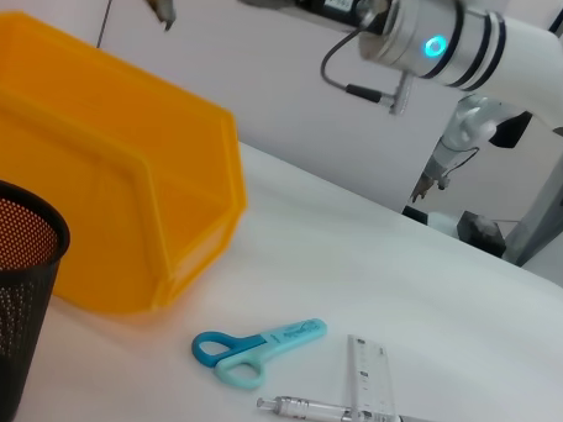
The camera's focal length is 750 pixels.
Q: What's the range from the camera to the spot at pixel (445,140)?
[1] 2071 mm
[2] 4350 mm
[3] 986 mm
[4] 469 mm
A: [1]
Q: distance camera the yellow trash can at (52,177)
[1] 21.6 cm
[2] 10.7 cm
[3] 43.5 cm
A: [3]
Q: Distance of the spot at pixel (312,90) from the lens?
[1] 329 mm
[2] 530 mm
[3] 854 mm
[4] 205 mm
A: [3]
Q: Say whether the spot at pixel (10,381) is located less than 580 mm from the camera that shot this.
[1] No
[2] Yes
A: [2]
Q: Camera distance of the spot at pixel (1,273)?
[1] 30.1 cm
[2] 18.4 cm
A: [1]
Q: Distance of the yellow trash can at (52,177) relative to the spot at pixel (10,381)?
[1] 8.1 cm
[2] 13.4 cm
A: [2]
